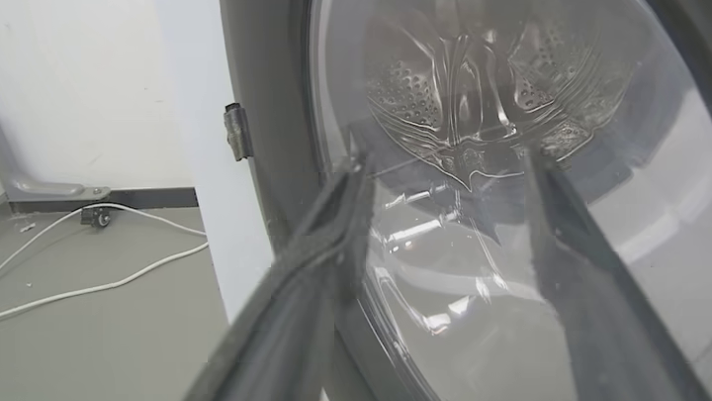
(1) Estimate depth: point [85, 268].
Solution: about 108.4 centimeters
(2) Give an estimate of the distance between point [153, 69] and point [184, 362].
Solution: about 57.0 centimeters
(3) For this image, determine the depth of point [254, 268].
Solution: about 52.9 centimeters
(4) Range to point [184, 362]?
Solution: about 83.3 centimeters
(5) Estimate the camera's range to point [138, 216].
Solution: about 123.1 centimeters
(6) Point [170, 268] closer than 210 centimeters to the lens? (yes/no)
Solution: yes
